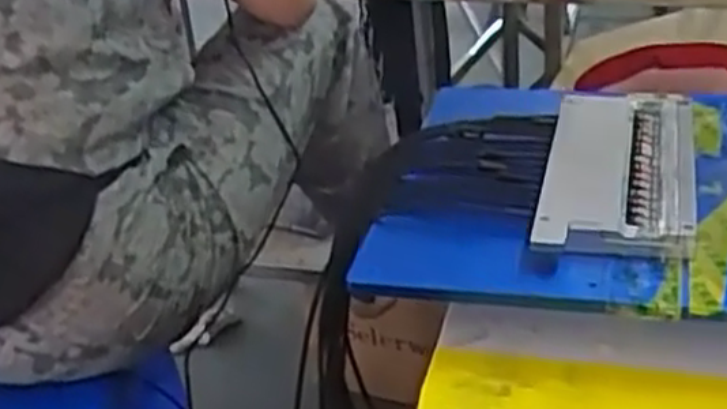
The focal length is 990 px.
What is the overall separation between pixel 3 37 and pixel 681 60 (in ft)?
2.613

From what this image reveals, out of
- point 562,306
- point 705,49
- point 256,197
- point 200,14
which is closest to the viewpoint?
point 562,306

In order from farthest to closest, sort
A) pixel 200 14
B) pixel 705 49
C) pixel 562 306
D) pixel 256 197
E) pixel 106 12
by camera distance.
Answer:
pixel 200 14 > pixel 705 49 > pixel 256 197 > pixel 106 12 > pixel 562 306

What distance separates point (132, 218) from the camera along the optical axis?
868mm

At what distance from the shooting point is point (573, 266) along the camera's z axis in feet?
1.990

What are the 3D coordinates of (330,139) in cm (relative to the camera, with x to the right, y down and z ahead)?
(-3.9, -7.8, 119.1)

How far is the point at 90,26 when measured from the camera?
2.774ft

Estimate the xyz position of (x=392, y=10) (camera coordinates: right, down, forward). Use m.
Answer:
(0.052, -0.340, 1.720)

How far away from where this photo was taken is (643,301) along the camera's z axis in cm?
57.1

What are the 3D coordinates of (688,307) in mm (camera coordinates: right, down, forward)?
(186, 59, 557)

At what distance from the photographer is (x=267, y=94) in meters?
1.033

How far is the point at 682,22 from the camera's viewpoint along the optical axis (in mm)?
2331

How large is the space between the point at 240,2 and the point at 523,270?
54.4cm

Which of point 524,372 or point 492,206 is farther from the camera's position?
point 492,206

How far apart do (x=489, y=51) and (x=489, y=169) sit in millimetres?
2074

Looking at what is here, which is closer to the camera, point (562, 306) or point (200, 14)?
point (562, 306)

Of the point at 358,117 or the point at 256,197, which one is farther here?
the point at 358,117

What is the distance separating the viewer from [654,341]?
0.582 m

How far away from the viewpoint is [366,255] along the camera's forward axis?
635 millimetres

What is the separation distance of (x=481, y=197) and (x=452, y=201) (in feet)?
0.066

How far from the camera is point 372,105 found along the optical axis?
128.0 cm

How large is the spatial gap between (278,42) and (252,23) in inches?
1.35

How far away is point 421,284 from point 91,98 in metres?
0.387
